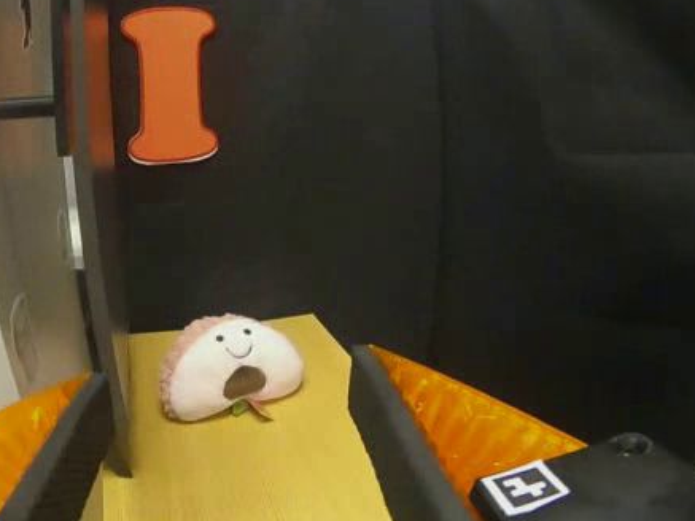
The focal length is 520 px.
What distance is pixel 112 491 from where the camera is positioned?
0.512m

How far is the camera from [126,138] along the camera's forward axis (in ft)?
2.639

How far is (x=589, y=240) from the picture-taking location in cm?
85.0

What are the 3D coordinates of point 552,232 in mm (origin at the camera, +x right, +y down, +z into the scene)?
(387, -39, 904)

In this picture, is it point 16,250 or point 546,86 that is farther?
point 546,86

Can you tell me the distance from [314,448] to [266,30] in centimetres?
79.8

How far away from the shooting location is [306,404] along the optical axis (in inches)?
29.26

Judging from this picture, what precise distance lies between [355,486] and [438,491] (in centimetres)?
56.2

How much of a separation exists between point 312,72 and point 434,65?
0.270 meters

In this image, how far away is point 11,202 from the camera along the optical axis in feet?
0.662

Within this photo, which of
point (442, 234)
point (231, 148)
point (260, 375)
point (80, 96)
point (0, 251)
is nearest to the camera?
point (0, 251)

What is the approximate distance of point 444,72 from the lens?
0.991m

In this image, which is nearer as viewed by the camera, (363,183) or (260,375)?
(260,375)

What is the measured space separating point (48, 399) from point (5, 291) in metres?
0.096

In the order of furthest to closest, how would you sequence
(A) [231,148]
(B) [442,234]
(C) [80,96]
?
(B) [442,234] > (A) [231,148] > (C) [80,96]

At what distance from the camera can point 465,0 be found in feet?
2.990

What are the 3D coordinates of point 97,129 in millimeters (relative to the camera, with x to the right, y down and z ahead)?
(-231, -135, 416)

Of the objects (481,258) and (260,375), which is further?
(481,258)

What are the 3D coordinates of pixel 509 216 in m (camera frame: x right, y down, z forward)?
(0.320, -0.082, 0.965)

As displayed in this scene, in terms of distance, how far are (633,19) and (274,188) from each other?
75.2 centimetres

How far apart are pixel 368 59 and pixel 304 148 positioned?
23.9 centimetres

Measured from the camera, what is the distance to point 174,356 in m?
0.672

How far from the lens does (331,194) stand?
3.226 ft
